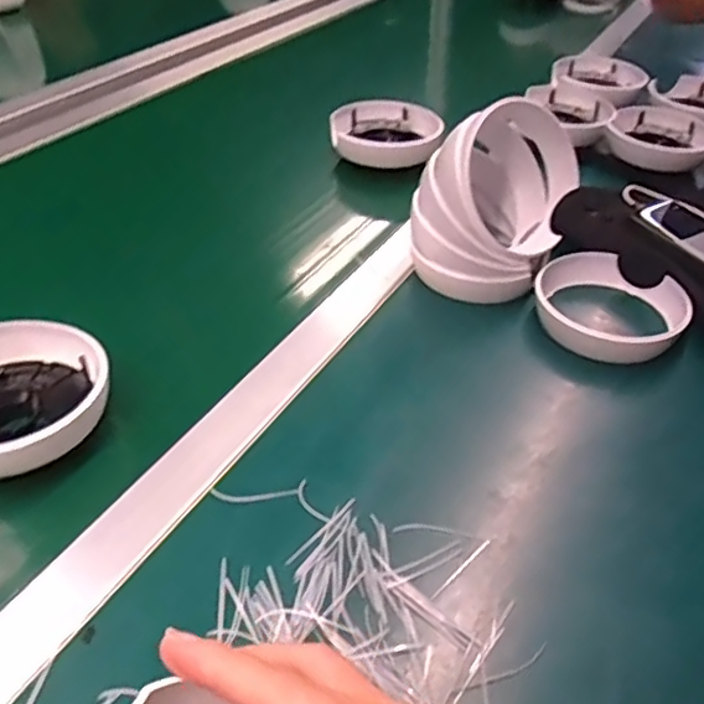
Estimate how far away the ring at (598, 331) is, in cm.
55.0
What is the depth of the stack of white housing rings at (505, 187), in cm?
56.6
